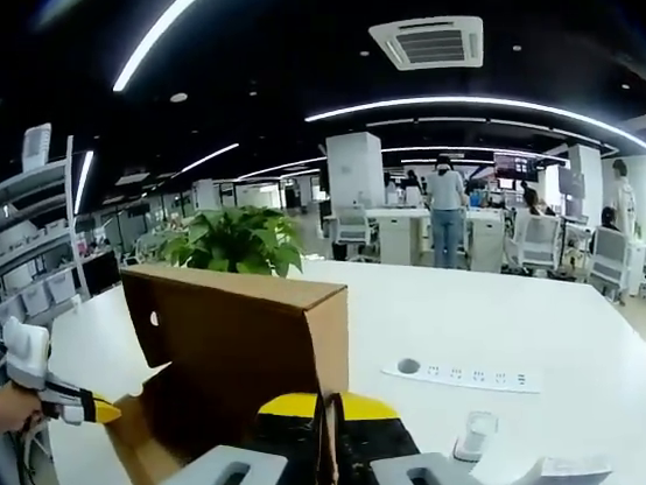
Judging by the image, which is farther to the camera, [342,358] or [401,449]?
[342,358]

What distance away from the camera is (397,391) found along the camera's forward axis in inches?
12.44

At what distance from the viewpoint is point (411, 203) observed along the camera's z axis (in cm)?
519.5

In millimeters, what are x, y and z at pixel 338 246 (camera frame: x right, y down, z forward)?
(237, 62, 3707)

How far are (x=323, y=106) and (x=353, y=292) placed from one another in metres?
4.016

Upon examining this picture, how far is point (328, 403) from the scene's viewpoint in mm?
98

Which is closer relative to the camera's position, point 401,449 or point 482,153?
point 401,449

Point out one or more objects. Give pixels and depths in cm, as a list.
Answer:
- power strip [463,375]: 31.6 cm

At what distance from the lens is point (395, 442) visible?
5.6 centimetres

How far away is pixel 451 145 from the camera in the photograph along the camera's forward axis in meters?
5.123

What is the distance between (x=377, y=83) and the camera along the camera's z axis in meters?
3.100

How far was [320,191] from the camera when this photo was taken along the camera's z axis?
5.567m

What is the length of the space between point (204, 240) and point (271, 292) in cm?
51.0

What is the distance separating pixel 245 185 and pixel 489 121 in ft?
18.177

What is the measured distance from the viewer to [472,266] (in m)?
2.579

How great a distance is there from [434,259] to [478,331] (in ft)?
7.903

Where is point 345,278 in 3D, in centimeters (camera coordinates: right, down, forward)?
(8.0, 12.5, 86.0)

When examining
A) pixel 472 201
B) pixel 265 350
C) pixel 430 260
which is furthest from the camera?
pixel 472 201
